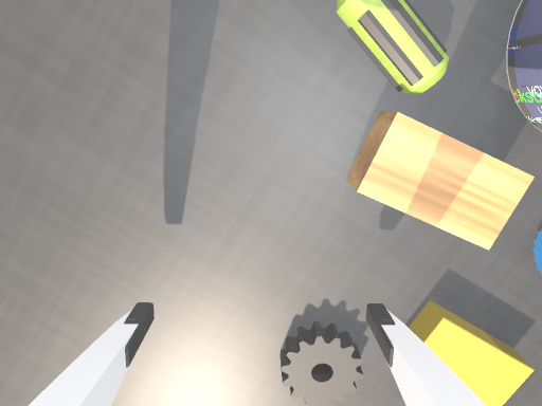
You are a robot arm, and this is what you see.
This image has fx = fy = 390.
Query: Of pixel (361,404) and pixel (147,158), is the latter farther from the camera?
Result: no
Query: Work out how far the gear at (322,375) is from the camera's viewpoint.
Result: 17.2 centimetres
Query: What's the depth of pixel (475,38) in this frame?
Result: 14.4 centimetres
